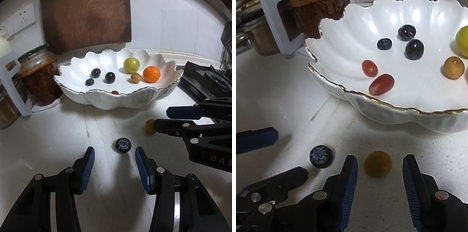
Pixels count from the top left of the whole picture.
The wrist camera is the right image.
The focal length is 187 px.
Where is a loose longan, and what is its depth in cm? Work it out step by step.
Pixel: (378, 164)
Edge pixels: (363, 164), (392, 164)
Apparent size = 392 - 363 = 29 px
Actual size ≈ 2.4 cm
Distance from the camera = focal length * actual size / apparent size = 187 * 2.4 / 29 = 15.5 cm
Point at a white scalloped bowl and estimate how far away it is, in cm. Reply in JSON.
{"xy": [438, 120], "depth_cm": 11.2}
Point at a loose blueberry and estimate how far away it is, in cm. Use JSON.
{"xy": [322, 156], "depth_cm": 15.6}
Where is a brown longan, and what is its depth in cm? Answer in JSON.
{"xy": [453, 67], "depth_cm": 20.0}
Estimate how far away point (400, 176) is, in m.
0.151
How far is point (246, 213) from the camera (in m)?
0.073
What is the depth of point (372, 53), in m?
0.269
